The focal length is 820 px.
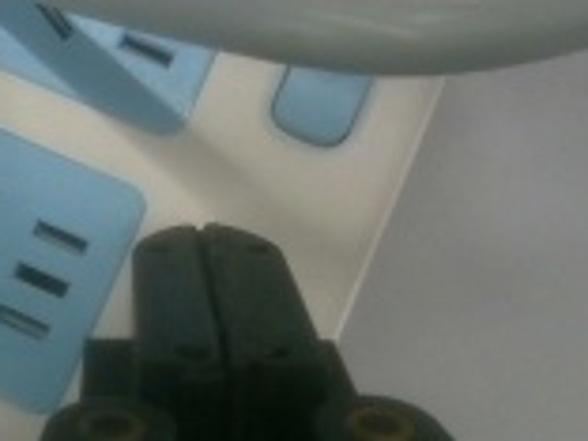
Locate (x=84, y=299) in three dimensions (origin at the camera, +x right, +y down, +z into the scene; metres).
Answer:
(-0.029, 0.011, 0.109)

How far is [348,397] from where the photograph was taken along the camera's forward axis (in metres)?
0.077

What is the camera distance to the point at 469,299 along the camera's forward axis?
15.0cm

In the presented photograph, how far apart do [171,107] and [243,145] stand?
1.1 cm

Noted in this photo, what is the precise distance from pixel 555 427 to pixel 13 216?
98 mm

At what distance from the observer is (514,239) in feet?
0.500

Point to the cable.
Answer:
(461, 13)

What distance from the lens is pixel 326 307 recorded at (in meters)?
0.116

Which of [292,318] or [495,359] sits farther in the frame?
[495,359]

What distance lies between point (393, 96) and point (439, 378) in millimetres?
53

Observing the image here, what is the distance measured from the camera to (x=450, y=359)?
14.8 centimetres

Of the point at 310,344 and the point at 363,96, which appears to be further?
the point at 363,96

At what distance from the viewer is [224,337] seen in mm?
79

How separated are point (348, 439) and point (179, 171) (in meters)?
0.054

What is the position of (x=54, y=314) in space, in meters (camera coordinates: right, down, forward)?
(-0.033, 0.013, 0.108)

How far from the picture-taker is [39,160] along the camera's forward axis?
4.35 inches

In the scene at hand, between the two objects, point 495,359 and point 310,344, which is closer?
point 310,344

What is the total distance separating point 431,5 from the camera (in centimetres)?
8.1
